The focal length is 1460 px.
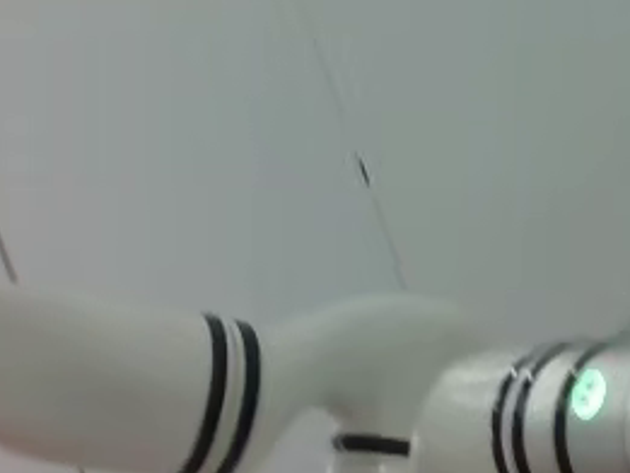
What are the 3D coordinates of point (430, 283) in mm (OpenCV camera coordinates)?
(118, 49, 1492)

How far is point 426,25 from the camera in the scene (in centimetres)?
149.2

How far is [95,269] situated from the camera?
153.0cm

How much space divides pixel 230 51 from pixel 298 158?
0.130 m

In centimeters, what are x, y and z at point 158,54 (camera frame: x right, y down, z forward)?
(-16.0, -18.8, 152.2)

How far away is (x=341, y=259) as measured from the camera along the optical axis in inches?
59.25

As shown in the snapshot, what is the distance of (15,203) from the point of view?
1.536 m

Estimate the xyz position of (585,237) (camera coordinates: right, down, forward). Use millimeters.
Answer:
(273, 2, 1465)

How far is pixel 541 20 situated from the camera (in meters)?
1.475

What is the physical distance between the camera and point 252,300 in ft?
4.972

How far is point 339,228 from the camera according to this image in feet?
4.938

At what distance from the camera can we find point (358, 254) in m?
1.502

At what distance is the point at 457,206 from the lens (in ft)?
4.885
